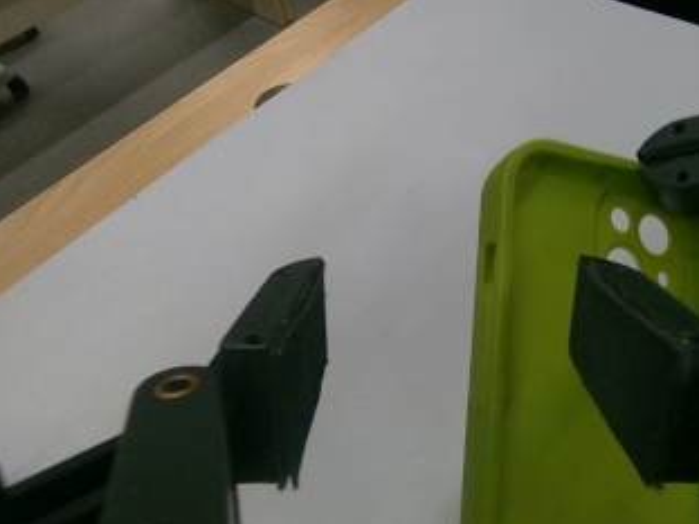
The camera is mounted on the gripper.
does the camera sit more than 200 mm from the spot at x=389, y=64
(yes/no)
yes
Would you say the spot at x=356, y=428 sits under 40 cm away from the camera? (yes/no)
yes
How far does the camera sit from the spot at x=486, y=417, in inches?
around 4.3 in
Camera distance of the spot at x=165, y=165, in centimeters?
around 41.7 cm
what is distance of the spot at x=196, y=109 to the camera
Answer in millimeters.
around 450 mm
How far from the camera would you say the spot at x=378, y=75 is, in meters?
around 0.399 m
